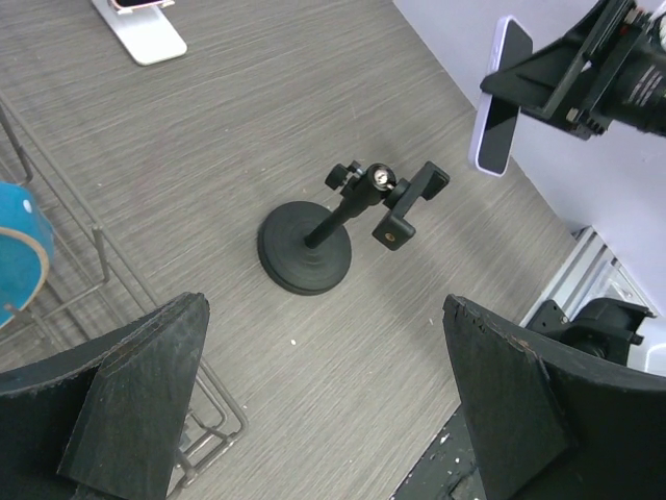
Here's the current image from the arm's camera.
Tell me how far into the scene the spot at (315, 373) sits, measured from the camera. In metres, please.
0.434 metres.
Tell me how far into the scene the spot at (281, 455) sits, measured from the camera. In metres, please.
0.394 metres.
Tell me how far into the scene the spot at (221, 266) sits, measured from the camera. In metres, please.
0.430 metres.
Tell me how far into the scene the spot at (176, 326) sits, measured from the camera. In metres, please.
0.118 metres.
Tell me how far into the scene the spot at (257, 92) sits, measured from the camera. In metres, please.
0.523 metres.
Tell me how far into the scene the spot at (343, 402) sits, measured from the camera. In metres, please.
0.437 metres.
